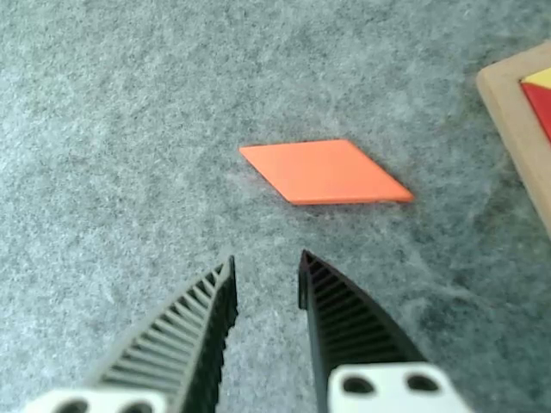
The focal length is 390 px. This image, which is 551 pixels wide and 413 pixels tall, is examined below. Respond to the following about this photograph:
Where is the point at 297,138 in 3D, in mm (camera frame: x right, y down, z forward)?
(10, -31, 164)

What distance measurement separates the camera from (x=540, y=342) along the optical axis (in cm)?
12.6

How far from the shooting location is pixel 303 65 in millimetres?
169

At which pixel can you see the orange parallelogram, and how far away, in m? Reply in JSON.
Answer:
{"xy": [326, 172], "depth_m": 0.149}

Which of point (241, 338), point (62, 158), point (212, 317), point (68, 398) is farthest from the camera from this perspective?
point (62, 158)

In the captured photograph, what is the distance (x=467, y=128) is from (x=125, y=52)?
171mm

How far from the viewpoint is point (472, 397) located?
12.8 centimetres

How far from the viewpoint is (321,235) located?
15.3cm

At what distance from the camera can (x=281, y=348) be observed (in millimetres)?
151

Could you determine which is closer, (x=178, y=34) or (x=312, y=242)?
(x=312, y=242)

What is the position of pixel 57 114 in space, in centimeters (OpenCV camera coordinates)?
(-12.0, -5.3, 21.5)

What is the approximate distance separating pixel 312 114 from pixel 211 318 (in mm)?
100

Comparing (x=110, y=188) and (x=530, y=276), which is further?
(x=110, y=188)

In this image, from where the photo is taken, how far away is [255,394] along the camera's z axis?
151 mm

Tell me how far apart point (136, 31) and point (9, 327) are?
0.543ft

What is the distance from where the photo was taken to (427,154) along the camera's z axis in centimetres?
14.7

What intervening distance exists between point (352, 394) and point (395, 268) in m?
0.079

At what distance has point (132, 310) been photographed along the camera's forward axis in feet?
0.570
